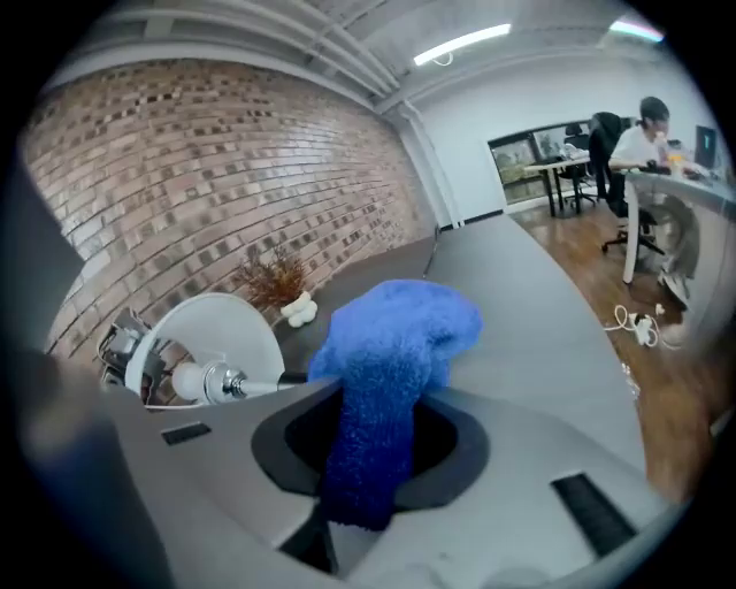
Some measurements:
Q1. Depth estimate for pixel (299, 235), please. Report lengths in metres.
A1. 0.768m

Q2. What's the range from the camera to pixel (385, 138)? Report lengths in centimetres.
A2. 196.9cm

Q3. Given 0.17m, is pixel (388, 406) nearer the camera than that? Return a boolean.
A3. true

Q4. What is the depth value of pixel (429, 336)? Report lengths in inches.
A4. 3.5in

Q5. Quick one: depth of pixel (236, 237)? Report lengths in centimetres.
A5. 53.7cm

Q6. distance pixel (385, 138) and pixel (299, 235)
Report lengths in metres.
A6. 2.329m

